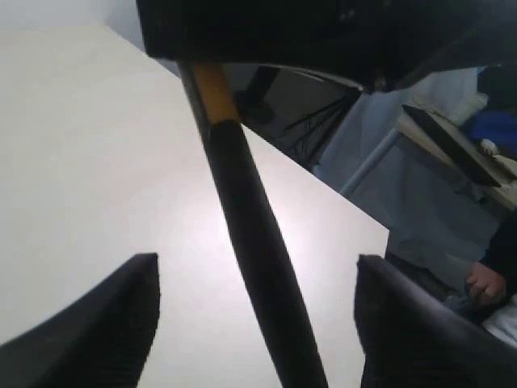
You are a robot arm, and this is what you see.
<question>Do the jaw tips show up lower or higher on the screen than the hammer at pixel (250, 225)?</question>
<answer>In the picture, the jaw tips appear lower than the hammer at pixel (250, 225).</answer>
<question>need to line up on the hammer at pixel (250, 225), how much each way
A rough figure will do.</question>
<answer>Adjust 3 mm left and 28 mm up.</answer>
